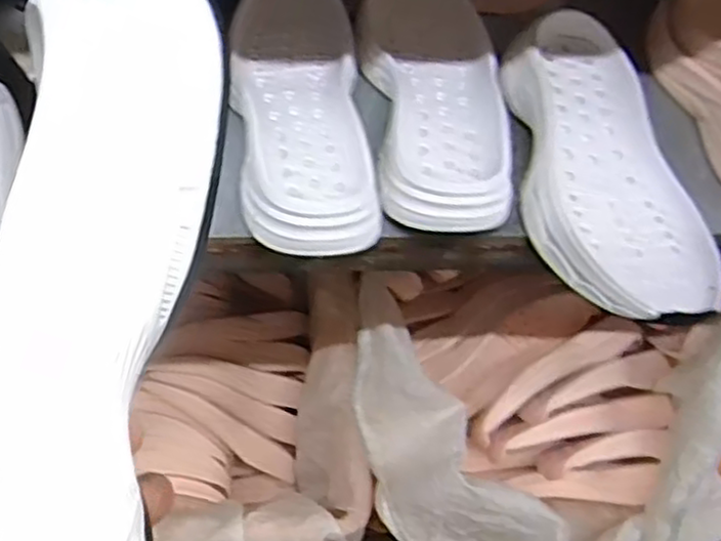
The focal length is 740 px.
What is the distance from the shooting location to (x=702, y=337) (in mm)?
913

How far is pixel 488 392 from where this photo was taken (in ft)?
3.285

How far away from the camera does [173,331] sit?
118.3cm

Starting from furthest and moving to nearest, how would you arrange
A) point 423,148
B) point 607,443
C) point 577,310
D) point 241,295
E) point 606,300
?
point 241,295, point 577,310, point 607,443, point 423,148, point 606,300

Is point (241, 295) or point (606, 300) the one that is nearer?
point (606, 300)

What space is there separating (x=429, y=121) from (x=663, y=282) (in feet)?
0.680

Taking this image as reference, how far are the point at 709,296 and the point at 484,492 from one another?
0.413 meters

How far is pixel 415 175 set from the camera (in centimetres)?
56.3

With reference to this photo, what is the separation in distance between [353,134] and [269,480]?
751 millimetres

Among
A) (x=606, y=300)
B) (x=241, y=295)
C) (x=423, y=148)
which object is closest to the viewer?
(x=606, y=300)

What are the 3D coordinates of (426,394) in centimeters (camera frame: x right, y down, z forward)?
(7.5, 14.8, 88.4)

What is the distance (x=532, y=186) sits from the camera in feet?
1.932

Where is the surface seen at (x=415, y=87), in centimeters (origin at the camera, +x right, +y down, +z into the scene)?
(4.3, -15.2, 63.0)

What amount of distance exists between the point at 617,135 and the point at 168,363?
781 mm

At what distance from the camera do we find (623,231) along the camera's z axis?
57.1cm

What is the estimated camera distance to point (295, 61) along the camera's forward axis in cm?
63.1

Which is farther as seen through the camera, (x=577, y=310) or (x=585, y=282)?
(x=577, y=310)

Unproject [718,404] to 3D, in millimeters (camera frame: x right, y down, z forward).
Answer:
(374, 142, 829)

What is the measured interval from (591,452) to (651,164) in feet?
1.287

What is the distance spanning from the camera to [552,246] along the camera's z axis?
0.560 meters

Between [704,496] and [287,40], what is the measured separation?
2.159 feet

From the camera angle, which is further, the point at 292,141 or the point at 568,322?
the point at 568,322

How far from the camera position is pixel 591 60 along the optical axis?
65.7cm
